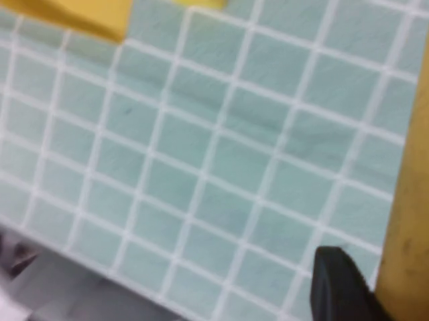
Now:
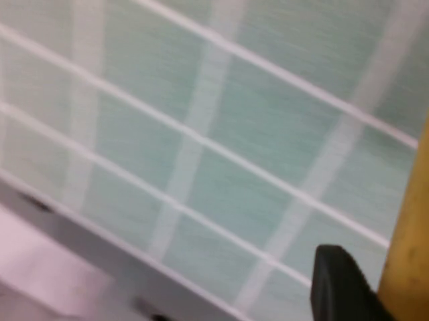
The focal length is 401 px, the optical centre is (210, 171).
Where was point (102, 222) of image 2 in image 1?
[43, 235]
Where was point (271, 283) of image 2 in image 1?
[131, 251]
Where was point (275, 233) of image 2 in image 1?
[128, 219]
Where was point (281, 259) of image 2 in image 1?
[133, 234]
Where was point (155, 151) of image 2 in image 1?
[70, 184]
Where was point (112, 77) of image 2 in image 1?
[50, 150]
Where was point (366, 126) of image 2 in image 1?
[151, 156]
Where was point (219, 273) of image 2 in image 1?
[106, 253]
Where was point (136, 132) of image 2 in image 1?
[61, 176]
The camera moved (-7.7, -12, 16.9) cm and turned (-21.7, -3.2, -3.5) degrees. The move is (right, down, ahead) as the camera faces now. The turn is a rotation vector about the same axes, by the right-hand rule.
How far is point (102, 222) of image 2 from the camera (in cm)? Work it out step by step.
Same point in image 1: (43, 235)
Lens distortion: small
With the camera's turn undone = (43, 235) rotated by (21.7, 3.2, 3.5) degrees = (68, 72)
Parallax in y = 72 − 222 = -150 px
Pixels from centre = 72 − 171 = -99 px
Depth = (focal length × move down − pixels from centre × move ahead) ÷ parallax = (401 × (-12) − (-99) × 16.9) ÷ (-150) = (-4812 − (-1673.1)) ÷ (-150) = -3138.9 ÷ (-150) = 20.9 cm
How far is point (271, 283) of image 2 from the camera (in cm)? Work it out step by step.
Same point in image 1: (131, 251)
Lens distortion: small
With the camera's turn undone = (131, 251) rotated by (21.7, 3.2, 3.5) degrees = (154, 93)
Parallax in y = 93 − 283 = -190 px
Pixels from centre = 93 − 171 = -78 px
Depth = (focal length × move down − pixels from centre × move ahead) ÷ parallax = (401 × (-12) − (-78) × 16.9) ÷ (-190) = (-4812 − (-1318.2)) ÷ (-190) = -3493.8 ÷ (-190) = 18.4 cm
